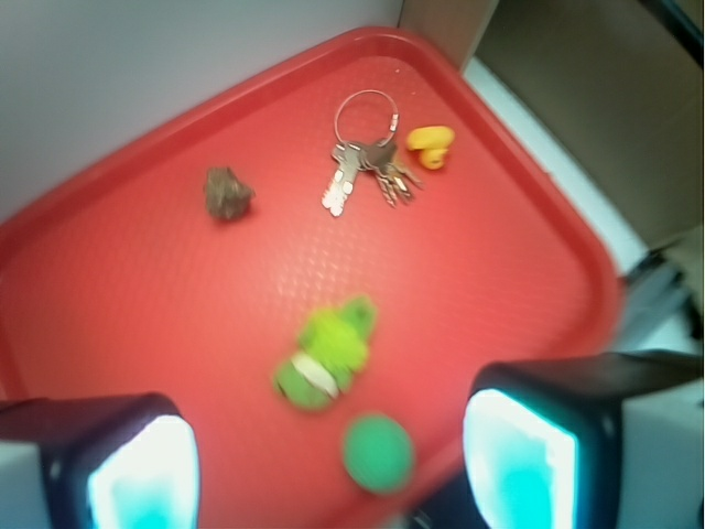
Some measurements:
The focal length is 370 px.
Q1. what is distance of point (230,406) to the camera
A1. About 229 millimetres.

Q2. Tell me how far into the scene point (213,309) sits, measured from the camera.
A2. Its depth is about 242 millimetres.

Q3. Distance of point (205,127) from the lens?
A3. Roughly 267 millimetres.

Q4. which of point (543,71) and point (335,449) does the camera see from farther away
A4. I'd go with point (543,71).

